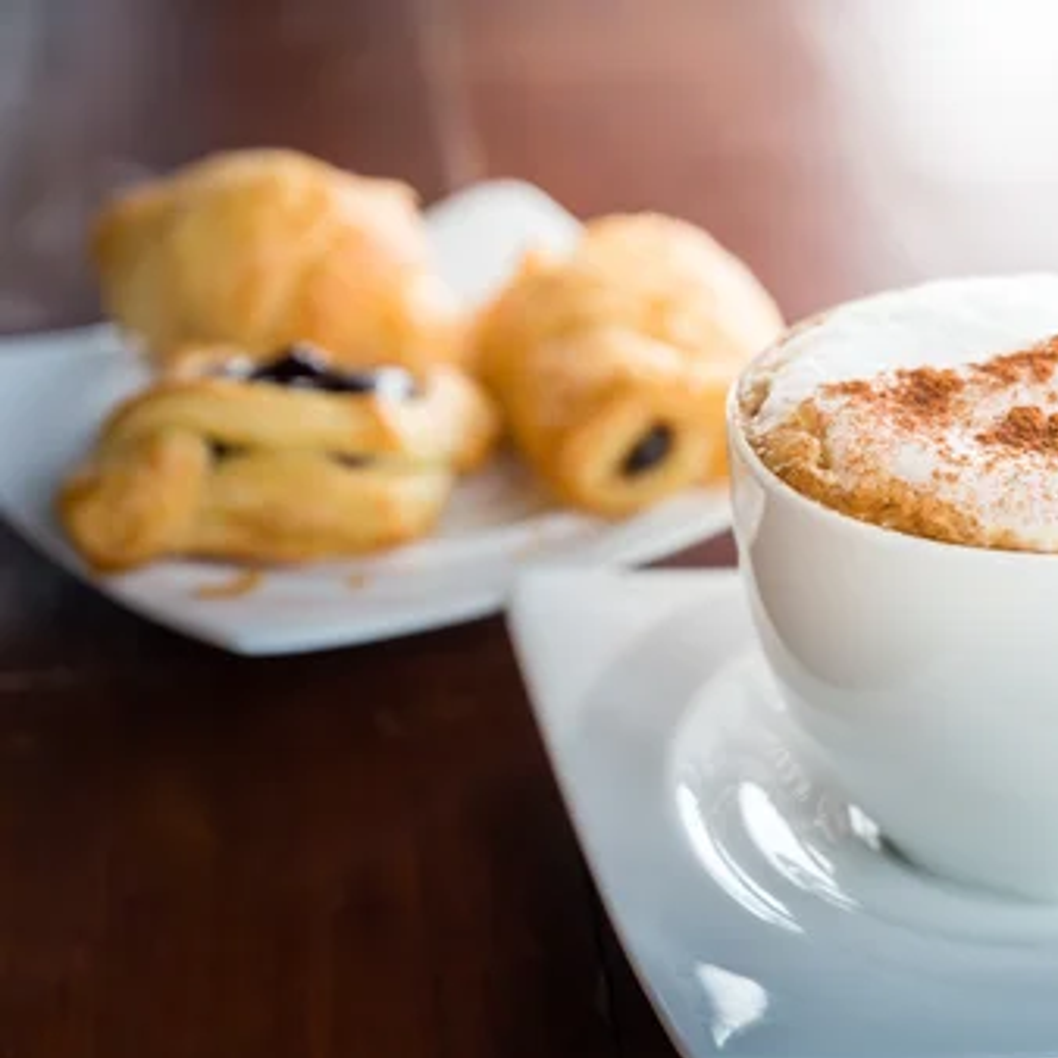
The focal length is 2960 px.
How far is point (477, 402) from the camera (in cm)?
60.3
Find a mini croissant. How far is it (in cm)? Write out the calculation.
Position in the image: (273, 264)
Edges: (92, 239), (452, 295)
Size in the image = √((452 - 92)² + (295 - 239)²) = 364 px
Physical size ≈ 7.8 cm
Depth = focal length × physical size / size in the image = 2960 × 7.8 / 364 = 63.4 cm
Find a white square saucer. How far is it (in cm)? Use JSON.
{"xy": [971, 965], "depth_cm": 43.3}
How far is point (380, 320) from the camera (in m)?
0.622
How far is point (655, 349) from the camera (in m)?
0.607
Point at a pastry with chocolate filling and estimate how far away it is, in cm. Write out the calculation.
Position in the image: (273, 461)
Edges: (61, 493), (496, 427)
Size in the image = √((496 - 61)² + (493 - 427)²) = 440 px
Physical size ≈ 8.4 cm
Depth = focal length × physical size / size in the image = 2960 × 8.4 / 440 = 56.5 cm
